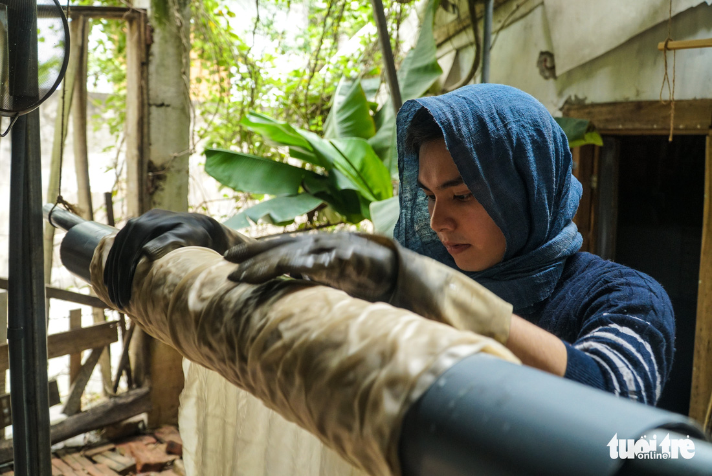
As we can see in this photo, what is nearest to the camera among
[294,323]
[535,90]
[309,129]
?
[294,323]

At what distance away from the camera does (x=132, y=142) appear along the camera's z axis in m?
3.16

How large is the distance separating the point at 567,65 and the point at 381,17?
1.30 m

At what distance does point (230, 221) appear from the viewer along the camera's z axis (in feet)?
10.1

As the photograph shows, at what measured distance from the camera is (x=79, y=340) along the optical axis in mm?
3174

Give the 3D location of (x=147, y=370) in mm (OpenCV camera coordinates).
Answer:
(-1338, 850, 3445)

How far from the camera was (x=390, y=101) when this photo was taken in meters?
3.64

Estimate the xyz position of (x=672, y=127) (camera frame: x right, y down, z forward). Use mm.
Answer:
(1443, -505, 2453)

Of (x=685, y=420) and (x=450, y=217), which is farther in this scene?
(x=450, y=217)

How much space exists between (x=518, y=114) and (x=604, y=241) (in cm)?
250

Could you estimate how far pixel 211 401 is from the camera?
0.88 meters

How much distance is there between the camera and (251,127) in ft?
10.3

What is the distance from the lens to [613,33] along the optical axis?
2.85 m

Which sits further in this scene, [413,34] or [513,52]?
[413,34]

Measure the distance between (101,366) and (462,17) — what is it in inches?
139

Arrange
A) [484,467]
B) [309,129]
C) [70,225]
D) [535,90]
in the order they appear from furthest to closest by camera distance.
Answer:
[309,129], [535,90], [70,225], [484,467]

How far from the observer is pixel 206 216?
29.0 inches

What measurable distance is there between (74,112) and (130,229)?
114 inches

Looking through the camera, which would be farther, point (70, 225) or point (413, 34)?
point (413, 34)

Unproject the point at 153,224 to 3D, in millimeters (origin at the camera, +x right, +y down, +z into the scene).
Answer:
(-241, -16, 642)

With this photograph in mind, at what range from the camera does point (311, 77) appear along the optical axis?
13.3 ft

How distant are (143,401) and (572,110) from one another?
10.5 ft

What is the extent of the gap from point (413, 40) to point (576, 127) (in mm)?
2730
